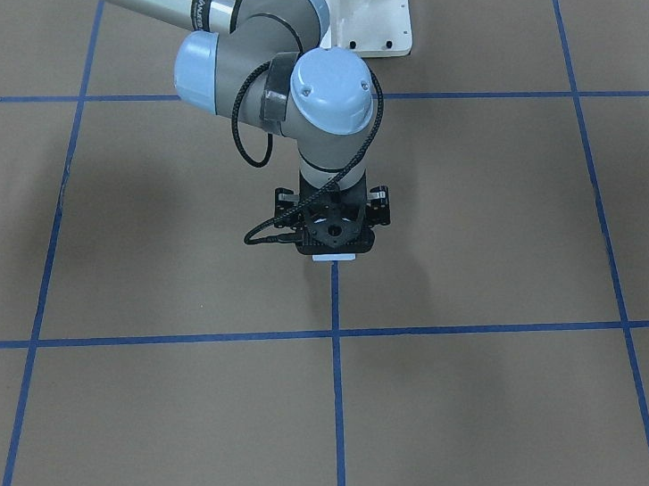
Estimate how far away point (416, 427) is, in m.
0.787
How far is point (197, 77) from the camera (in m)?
0.591
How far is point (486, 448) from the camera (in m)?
0.779
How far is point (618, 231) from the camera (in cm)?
91.8
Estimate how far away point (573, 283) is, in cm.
88.1
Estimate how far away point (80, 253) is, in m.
0.860
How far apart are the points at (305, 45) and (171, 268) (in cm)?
37.0
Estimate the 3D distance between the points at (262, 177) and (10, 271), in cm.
36.8
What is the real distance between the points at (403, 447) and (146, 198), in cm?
50.9
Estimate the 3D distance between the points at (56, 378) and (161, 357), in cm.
12.9
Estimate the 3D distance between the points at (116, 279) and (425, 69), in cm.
58.5
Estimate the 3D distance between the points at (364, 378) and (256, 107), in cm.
38.7
